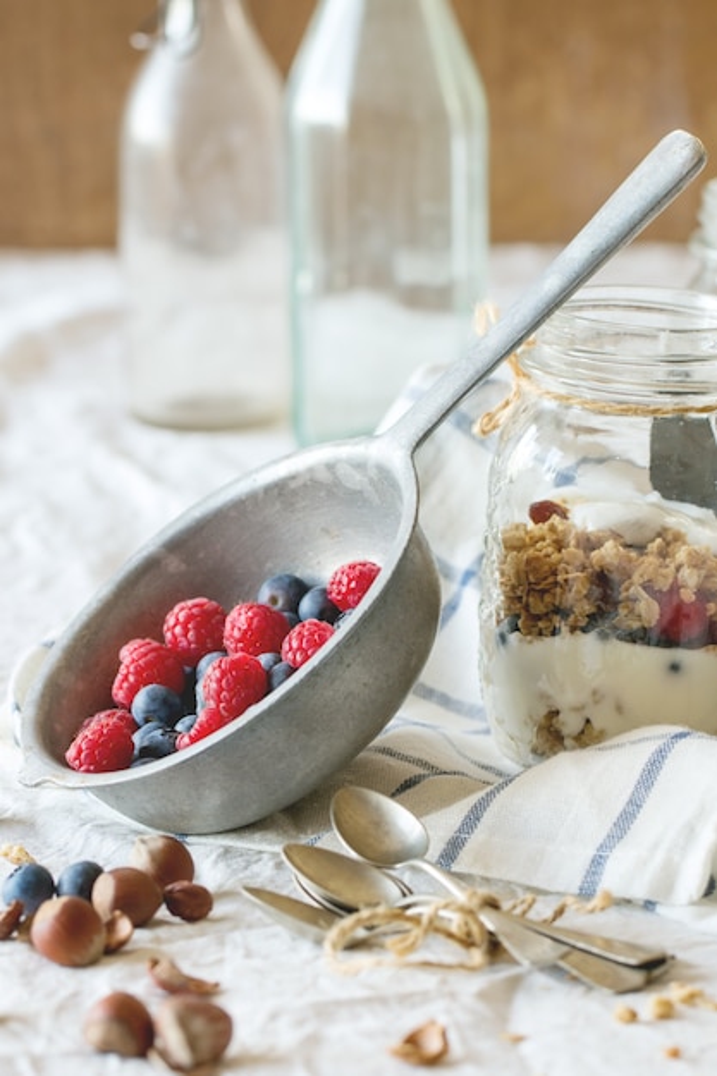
If you measured from the camera, how much farther would the raspberry seen at column 234, row 684 be than the hazelnut seen at column 191, row 1032?
[1] 5 inches [2] 10 inches
[1]
What is the depth value of point column 607, row 889?
[1] 15 inches [2] 30 inches
[2]
how far is it the raspberry seen at column 234, row 684 to the hazelnut seen at column 191, row 1032
[1] 6 inches [2] 3 inches [3] 12 inches
[1]
